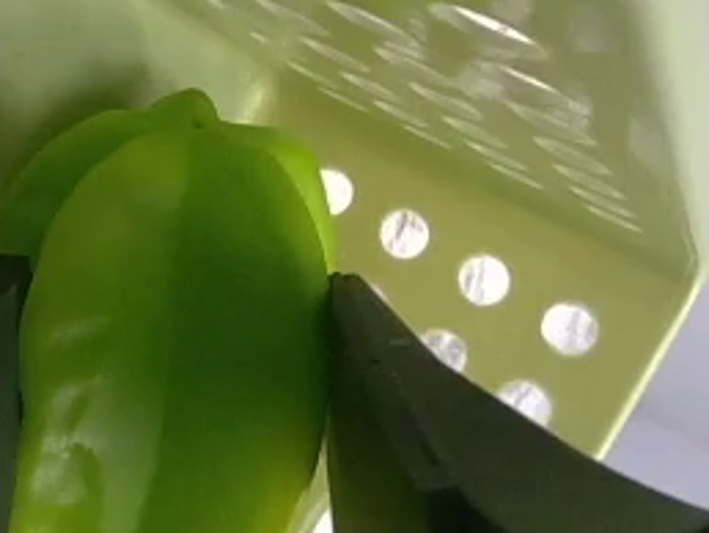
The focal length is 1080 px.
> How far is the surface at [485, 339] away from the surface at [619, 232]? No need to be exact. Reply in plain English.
Best guess: 32 mm.
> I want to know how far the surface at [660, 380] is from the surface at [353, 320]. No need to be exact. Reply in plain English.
About 768 mm.
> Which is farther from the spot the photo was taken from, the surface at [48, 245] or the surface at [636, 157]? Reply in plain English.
The surface at [48, 245] is more distant.
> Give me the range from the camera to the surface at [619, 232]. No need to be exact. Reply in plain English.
About 166 mm from the camera.
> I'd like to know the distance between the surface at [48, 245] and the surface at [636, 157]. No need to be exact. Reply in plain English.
About 71 mm apart.
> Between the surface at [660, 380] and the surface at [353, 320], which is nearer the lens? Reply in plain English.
The surface at [353, 320], it seems.
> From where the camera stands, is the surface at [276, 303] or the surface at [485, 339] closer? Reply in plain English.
The closer one is the surface at [276, 303].
